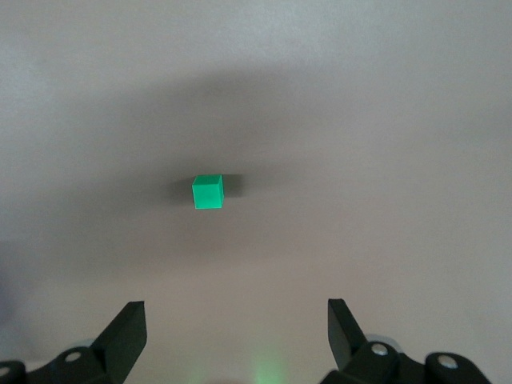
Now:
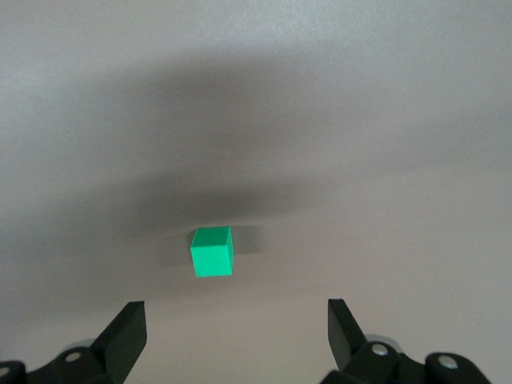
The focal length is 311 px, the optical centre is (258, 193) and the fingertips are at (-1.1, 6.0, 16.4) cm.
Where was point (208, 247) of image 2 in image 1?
[205, 185]
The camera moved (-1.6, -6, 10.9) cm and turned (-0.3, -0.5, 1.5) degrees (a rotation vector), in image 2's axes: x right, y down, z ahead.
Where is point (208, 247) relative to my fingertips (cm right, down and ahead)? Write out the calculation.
In image 1: (205, 185)
Lens distortion: small
Without the rotation = (205, 185) rotated by (0.3, 0.5, -1.5) degrees = (208, 185)
Shift in y = 185 − 247 = -62 px
Pixels from centre = 185 − 193 = -8 px
Depth = (focal length × move down − pixels from centre × move ahead) ÷ shift = (311 × (-6) − (-8) × 10.9) ÷ (-62) = (-1866 − (-87.2)) ÷ (-62) = -1778.8 ÷ (-62) = 28.7 cm
Right of the camera = (x − centre x) × depth ÷ focal length = (208 − 258) × 28.7 ÷ 311 = -4.6 cm
Down from the camera = (y − centre y) × depth ÷ focal length = (247 − 193) × 28.7 ÷ 311 = 5.0 cm
From the fingertips = (right, down, depth) − fingertips = (-4.6, 5.0, 28.7) − (-1.1, 6.0, 16.4) = (-3.5, -1.0, 12.3) cm
Between the fingers? no
